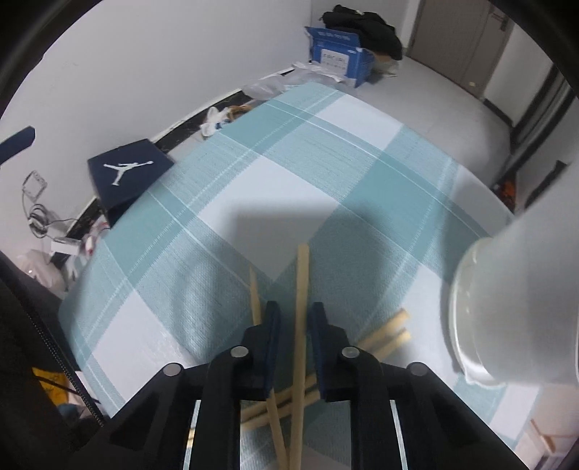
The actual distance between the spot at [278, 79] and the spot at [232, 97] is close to 211 mm.
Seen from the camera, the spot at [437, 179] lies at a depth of 155 mm.
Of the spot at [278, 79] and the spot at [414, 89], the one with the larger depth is the spot at [414, 89].
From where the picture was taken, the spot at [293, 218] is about 139 mm away.
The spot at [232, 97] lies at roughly 759 mm from the camera.
